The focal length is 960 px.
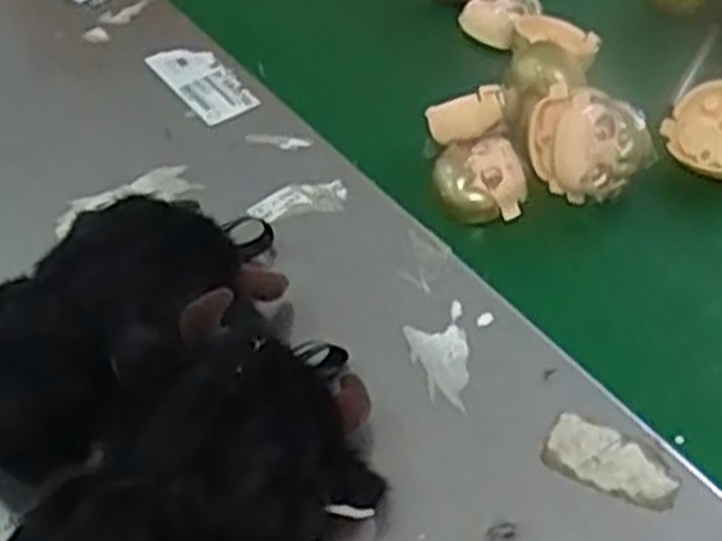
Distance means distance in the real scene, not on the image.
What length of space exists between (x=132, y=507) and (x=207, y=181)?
208 mm

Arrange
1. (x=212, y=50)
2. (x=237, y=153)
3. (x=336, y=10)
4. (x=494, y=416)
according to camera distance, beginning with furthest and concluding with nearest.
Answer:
1. (x=336, y=10)
2. (x=212, y=50)
3. (x=237, y=153)
4. (x=494, y=416)

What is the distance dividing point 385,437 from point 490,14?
304mm

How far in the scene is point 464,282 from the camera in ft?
1.35

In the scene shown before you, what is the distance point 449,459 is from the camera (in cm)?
35.2

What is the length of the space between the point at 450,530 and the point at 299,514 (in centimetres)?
5.6

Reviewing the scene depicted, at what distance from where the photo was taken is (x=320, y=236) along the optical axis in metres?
0.44

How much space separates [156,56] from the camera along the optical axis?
0.55 metres

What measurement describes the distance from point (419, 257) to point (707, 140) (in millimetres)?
168

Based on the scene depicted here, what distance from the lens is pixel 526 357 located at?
0.38 m

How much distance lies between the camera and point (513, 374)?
37.7 cm

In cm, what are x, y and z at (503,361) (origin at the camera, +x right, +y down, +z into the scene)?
(5.7, 3.7, 38.2)

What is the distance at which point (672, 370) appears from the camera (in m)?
0.40

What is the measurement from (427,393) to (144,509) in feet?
0.40

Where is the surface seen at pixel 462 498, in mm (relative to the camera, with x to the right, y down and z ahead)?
(36, 81, 339)

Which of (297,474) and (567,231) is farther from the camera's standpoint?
(567,231)

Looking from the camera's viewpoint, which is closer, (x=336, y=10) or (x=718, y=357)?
(x=718, y=357)

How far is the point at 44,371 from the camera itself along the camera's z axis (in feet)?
1.13

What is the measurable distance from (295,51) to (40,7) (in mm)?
175

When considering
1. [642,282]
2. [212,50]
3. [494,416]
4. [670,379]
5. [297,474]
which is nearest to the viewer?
[297,474]

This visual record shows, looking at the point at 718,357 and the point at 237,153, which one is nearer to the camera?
the point at 718,357

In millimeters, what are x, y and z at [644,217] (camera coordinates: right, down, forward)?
(139, -26, 469)

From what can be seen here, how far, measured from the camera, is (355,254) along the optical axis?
42.9 centimetres
